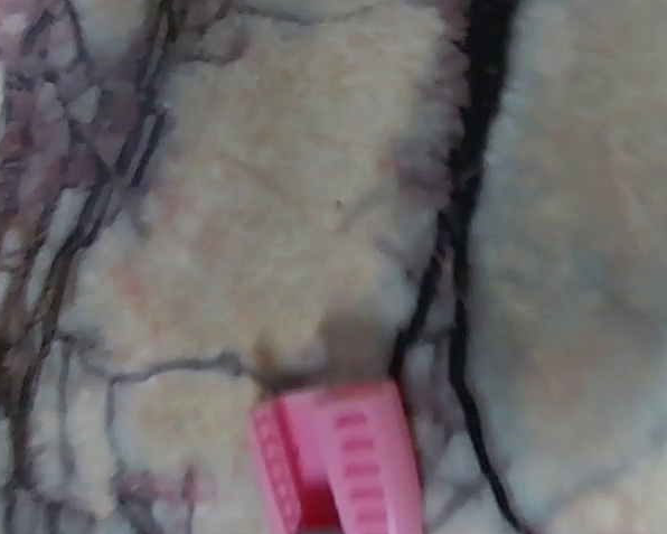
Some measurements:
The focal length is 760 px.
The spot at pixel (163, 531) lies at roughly 7.3 inches from the camera.
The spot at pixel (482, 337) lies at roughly 5.4 inches from the camera.
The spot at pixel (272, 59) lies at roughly 5.9 inches from the camera.
